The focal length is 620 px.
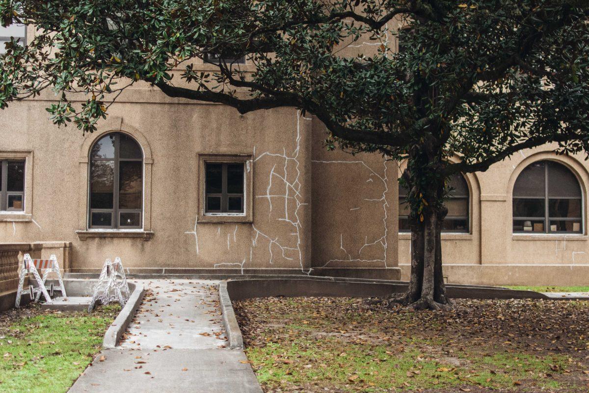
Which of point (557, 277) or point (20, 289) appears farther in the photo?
point (557, 277)

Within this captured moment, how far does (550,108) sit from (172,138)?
9362mm

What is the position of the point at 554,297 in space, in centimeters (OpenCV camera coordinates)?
(662, 257, 1588)

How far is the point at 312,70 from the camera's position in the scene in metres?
12.8

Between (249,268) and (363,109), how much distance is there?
5868 mm

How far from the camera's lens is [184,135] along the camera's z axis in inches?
653

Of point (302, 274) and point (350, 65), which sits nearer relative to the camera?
point (350, 65)

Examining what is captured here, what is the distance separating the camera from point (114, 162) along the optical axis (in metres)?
16.6

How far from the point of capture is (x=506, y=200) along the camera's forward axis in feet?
63.2

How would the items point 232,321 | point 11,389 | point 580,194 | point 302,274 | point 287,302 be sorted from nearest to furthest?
1. point 11,389
2. point 232,321
3. point 287,302
4. point 302,274
5. point 580,194

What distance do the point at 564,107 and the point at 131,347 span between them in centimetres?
889

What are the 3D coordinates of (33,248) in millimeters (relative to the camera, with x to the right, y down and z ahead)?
(-5994, 1190, 14336)

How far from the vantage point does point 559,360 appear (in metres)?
8.30

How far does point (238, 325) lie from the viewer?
944 cm

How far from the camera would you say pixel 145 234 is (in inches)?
642

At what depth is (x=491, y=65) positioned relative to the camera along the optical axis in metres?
10.7

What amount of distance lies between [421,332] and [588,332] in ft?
9.80

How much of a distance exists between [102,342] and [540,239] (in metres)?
15.1

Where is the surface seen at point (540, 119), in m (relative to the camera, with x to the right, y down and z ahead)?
(4.91, -1.53, 12.44)

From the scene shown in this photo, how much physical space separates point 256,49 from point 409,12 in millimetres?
2882

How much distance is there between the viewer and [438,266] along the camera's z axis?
13195mm

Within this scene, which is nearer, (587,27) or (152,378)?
(152,378)

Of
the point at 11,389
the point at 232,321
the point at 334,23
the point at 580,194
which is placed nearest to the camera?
the point at 11,389
